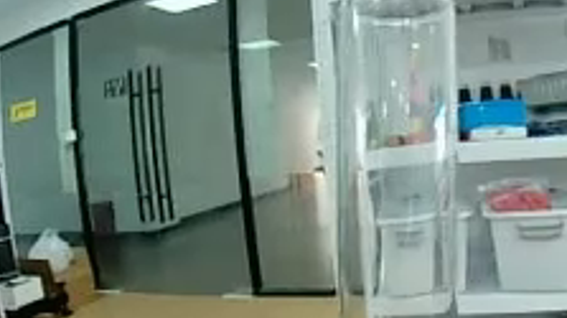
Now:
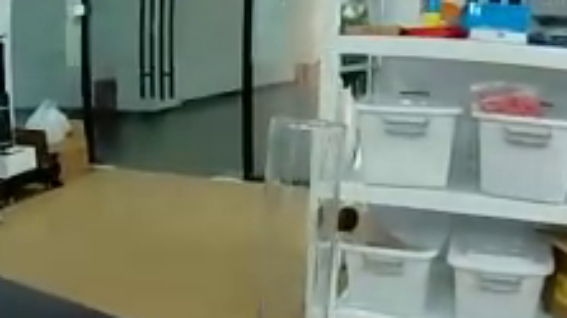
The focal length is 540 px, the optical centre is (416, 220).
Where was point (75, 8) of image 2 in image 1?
[66, 134]
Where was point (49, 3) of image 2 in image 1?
[40, 130]
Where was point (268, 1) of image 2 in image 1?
[258, 114]
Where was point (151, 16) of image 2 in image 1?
[143, 138]
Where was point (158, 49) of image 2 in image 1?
[154, 170]
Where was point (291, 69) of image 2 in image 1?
[285, 179]
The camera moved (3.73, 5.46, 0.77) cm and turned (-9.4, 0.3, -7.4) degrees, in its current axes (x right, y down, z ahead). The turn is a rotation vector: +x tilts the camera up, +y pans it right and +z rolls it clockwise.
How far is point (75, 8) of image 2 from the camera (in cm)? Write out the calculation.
Match in image 1: (66, 134)
Lens distortion: too large to triangulate
Estimated depth ~ 333.2 cm
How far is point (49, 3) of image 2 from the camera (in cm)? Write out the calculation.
Match in image 1: (40, 130)
Lens distortion: too large to triangulate
Estimated depth ~ 337.0 cm
